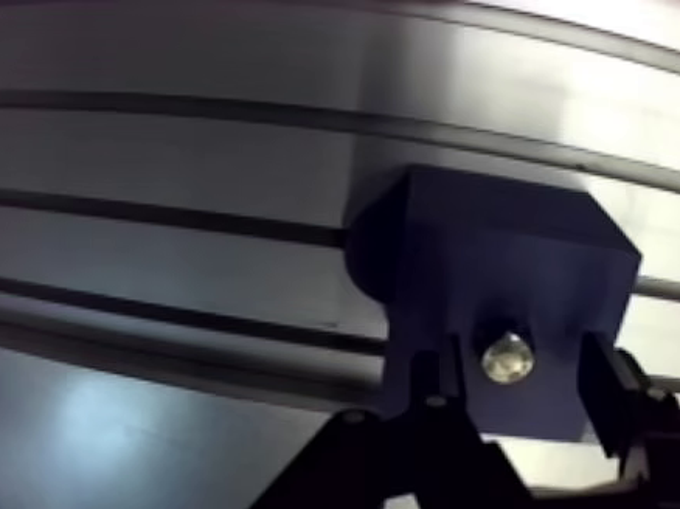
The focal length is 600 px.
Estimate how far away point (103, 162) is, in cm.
23.4
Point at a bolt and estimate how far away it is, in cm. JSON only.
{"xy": [506, 362], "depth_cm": 18.0}
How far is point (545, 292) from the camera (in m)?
0.18
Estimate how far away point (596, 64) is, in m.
0.21
